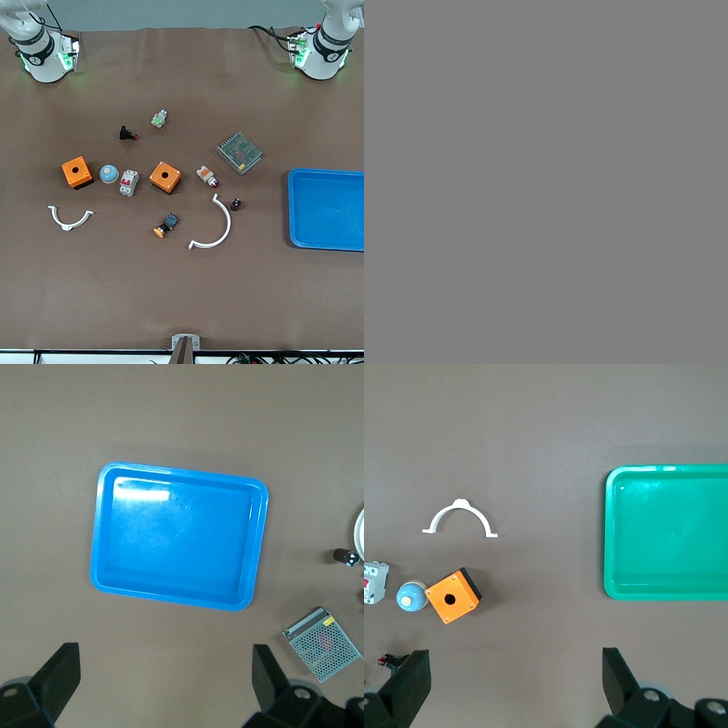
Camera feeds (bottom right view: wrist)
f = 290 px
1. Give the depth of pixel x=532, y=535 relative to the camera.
0.599 meters
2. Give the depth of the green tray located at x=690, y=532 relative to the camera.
0.596 meters
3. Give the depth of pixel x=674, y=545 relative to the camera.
0.600 meters
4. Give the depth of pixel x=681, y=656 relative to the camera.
0.636 meters
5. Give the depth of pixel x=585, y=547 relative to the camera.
0.602 meters
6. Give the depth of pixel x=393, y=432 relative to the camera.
0.569 meters
